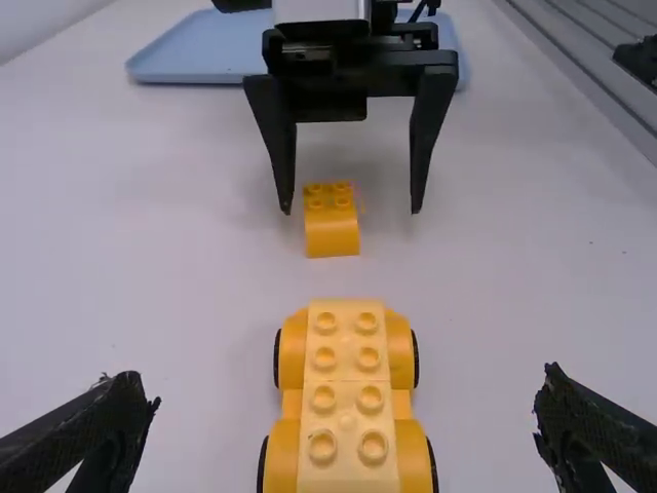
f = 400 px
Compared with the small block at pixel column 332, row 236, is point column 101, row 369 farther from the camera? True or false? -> False.
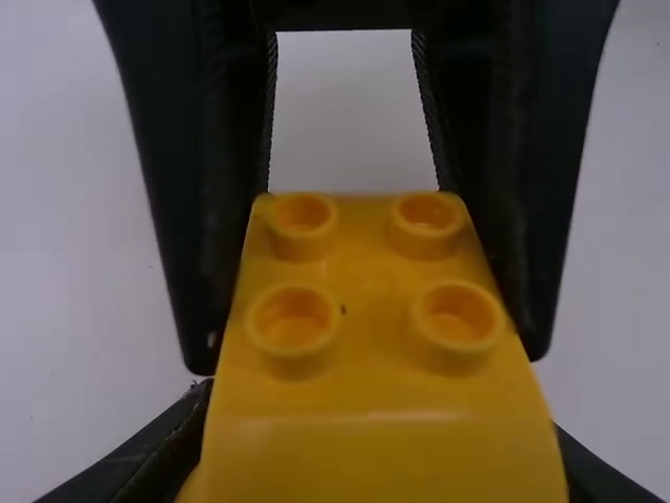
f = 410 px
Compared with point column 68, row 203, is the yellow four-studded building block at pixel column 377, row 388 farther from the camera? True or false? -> False.
